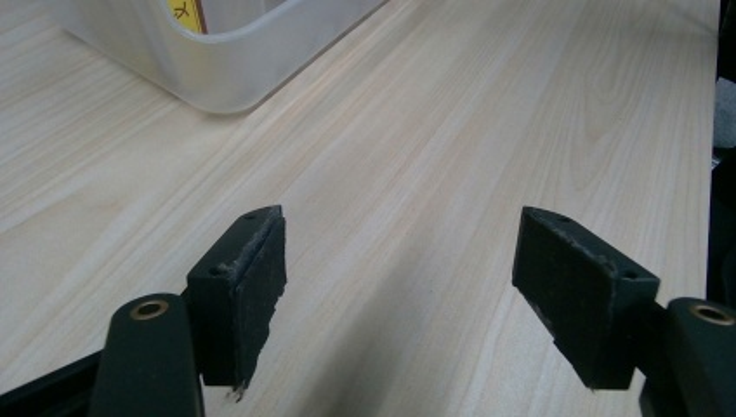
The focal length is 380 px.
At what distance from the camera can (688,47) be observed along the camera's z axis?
0.290 meters

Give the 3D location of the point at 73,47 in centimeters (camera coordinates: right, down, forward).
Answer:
(-15.8, -8.6, 20.1)

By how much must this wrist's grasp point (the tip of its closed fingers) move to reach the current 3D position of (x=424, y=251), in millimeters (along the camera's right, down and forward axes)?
(15, 11, 54)

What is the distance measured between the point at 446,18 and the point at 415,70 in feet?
0.214

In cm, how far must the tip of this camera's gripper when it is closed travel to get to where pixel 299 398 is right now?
6.9

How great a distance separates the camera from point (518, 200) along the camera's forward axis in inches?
7.45

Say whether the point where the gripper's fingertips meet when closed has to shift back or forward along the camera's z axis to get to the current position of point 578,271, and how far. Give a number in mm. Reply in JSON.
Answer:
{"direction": "back", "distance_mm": 48}

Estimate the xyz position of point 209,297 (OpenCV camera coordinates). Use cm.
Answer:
(-2.8, 1.6, 6.7)

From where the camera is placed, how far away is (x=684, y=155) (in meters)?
0.224

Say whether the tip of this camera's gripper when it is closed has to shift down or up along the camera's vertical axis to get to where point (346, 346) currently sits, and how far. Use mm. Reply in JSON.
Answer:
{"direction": "down", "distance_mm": 44}

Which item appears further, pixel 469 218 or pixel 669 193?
pixel 669 193

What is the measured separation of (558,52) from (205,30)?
228 millimetres

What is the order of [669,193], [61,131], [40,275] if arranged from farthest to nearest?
[669,193] > [61,131] > [40,275]

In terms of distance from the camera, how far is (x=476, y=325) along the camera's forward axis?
0.153m

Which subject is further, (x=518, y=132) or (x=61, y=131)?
(x=518, y=132)

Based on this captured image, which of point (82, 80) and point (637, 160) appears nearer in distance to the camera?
point (82, 80)

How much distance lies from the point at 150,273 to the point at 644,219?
0.234 m

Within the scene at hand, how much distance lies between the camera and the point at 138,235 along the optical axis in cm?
15.2

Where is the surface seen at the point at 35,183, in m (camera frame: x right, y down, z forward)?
(-0.140, -0.011, 0.158)

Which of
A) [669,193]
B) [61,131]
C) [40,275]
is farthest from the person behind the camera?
[669,193]

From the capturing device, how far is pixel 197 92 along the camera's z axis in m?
0.168

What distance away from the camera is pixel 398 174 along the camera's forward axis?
0.187 m

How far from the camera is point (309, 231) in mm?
164

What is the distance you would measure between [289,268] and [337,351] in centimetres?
3.8

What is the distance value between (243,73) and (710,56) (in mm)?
346

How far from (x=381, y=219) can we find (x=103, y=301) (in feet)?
0.370

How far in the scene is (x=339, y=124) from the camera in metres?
0.199
